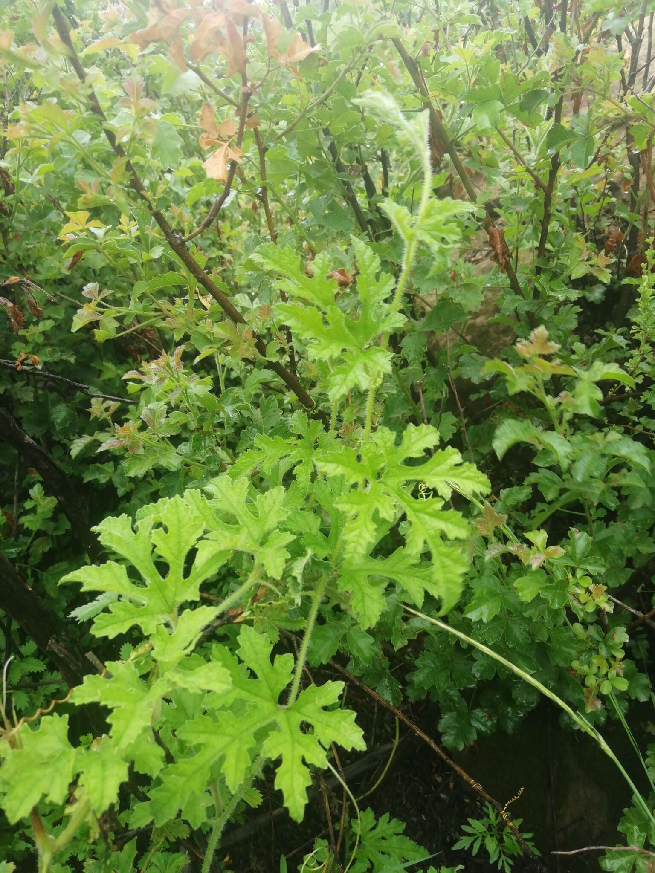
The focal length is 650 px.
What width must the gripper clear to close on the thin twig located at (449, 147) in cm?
0.8 cm
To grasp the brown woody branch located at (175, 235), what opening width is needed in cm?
0.8 cm
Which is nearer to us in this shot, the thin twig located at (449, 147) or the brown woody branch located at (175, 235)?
the brown woody branch
